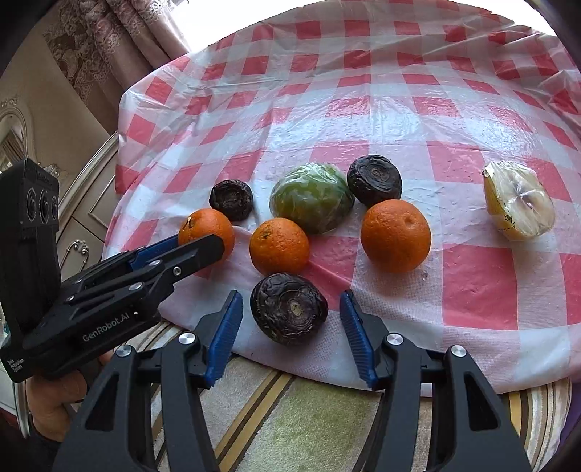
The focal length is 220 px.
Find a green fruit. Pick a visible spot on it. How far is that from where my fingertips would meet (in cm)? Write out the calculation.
Where the fingertips would meet: pixel (294, 302), depth ~ 12.9 cm
Green fruit: pixel (313, 195), depth ~ 14.1 cm
Forward = object depth - fingertip depth = 14.1 - 12.9 = 1.2 cm
Right of the fingertips ~ 1.3 cm
Down from the fingertips ~ -6.5 cm
Total distance = sqrt(forward**2 + right**2 + down**2) = sqrt(1.2**2 + 1.3**2 + (-6.5)**2) = 6.7 cm
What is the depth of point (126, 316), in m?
0.07
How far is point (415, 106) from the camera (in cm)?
20.3
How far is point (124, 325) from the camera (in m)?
0.07
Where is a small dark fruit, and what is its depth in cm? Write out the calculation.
Position in the image: (289, 308)
Edges: (260, 281), (314, 334)
Span in pixels = sqrt((314 - 260)**2 + (334 - 281)**2) = 76 px
Physical span ~ 4.0 cm
Distance from the camera = focal length * physical span / span in pixels = 220 * 4.0 / 76 = 11.6 cm
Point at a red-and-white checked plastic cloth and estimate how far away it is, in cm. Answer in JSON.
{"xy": [442, 87], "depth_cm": 21.2}
